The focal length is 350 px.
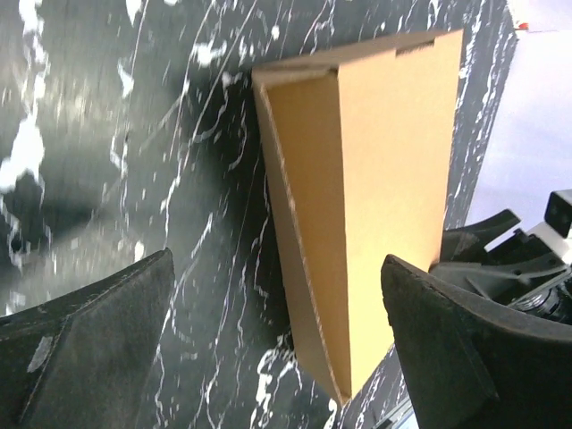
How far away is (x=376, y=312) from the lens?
27.9cm

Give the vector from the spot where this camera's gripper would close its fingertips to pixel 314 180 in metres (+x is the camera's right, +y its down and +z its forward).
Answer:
(0.022, -0.040, 0.059)

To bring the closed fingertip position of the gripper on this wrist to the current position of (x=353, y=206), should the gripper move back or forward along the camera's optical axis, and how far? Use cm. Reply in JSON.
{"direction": "forward", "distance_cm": 6.0}

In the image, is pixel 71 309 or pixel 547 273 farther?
pixel 547 273

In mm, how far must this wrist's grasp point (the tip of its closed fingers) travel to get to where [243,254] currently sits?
95

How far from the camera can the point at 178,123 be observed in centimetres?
18.2

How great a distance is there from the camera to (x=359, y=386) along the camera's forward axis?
0.958 feet

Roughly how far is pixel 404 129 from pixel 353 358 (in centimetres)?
17.3

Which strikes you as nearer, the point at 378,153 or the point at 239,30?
the point at 239,30

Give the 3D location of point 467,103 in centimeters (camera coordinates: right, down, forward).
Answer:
(28.1, -17.0, 51.8)

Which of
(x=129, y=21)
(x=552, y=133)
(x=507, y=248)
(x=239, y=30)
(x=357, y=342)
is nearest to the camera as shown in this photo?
(x=129, y=21)

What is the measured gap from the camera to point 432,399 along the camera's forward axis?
98 millimetres

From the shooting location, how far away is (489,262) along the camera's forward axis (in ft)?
1.330

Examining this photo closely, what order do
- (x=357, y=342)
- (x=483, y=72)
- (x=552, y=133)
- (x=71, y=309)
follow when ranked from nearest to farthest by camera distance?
(x=71, y=309)
(x=357, y=342)
(x=483, y=72)
(x=552, y=133)

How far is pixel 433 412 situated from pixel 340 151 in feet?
0.419

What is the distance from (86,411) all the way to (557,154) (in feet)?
2.630

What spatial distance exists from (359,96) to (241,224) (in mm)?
108

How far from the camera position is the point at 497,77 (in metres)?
0.603

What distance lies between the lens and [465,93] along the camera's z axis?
19.73 inches

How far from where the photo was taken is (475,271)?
1.166 feet

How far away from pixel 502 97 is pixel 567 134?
0.421ft

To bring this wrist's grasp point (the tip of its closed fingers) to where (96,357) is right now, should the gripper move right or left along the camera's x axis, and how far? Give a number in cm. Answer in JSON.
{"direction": "left", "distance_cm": 4.4}

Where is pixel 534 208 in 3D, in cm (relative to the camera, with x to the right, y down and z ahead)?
(47.7, -1.5, 64.9)

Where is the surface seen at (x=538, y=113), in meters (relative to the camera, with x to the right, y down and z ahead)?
(0.494, -0.196, 0.661)

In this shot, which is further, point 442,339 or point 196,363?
point 196,363

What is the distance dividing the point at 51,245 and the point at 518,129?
2.606 feet

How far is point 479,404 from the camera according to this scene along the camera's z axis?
7.5 cm
